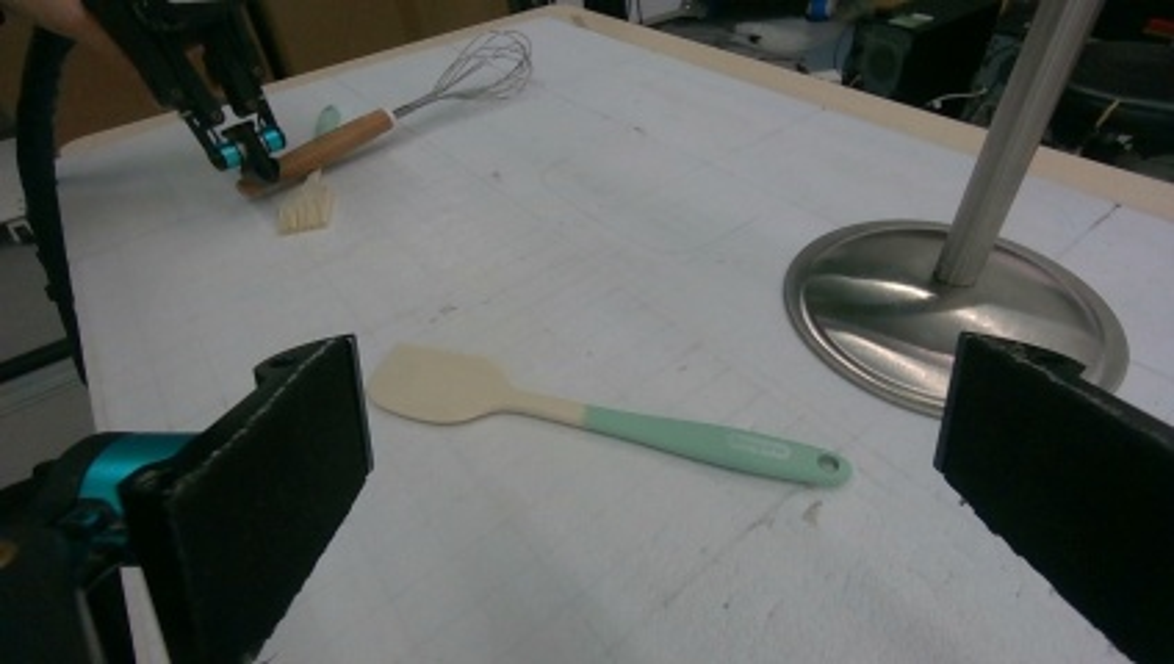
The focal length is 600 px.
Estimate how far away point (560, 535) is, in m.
0.22
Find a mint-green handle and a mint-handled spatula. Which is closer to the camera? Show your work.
Mint-green handle: at (751, 452), depth ~ 23.2 cm
Mint-handled spatula: at (438, 385), depth ~ 27.7 cm
Depths: 23.2 < 27.7
Answer: mint-green handle
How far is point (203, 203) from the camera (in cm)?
42.6
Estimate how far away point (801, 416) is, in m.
0.25
